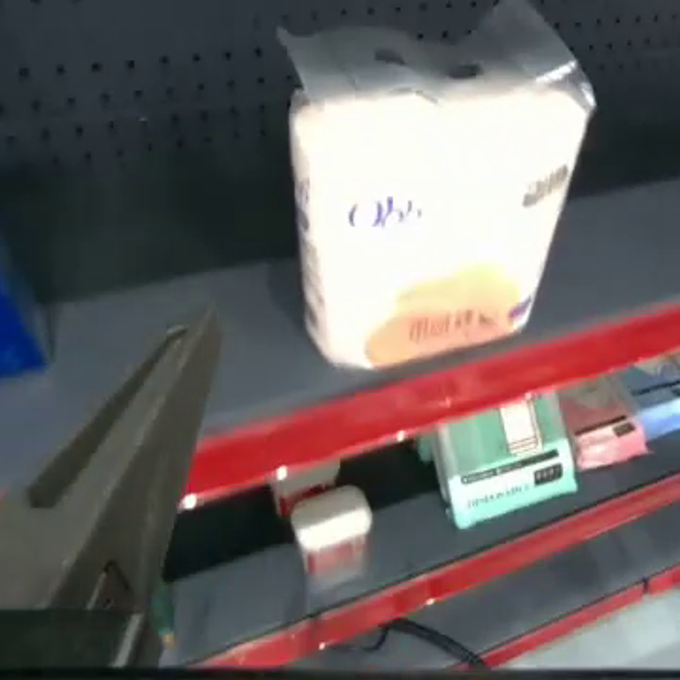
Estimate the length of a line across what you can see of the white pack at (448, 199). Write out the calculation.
Actual span ≈ 17.8 cm
Edge pixels: (434, 43), (462, 346)
Apparent span = √((462 - 434)² + (346 - 43)²) = 304 px
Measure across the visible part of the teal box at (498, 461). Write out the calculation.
Actual span ≈ 17.6 cm
Edge pixels: (441, 481), (568, 438)
Apparent span = √((568 - 441)² + (481 - 438)²) = 134 px
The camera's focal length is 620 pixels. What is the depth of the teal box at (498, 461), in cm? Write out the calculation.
Depth = focal length · actual span / apparent span = 620 · 17.6 / 134 = 81.4 cm
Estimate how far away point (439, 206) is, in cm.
31.8
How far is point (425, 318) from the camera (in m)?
0.38
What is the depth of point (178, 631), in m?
0.65
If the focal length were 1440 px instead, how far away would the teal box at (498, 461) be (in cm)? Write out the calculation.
Depth = focal length · actual span / apparent span = 1440 · 17.6 / 134 = 189.1 cm
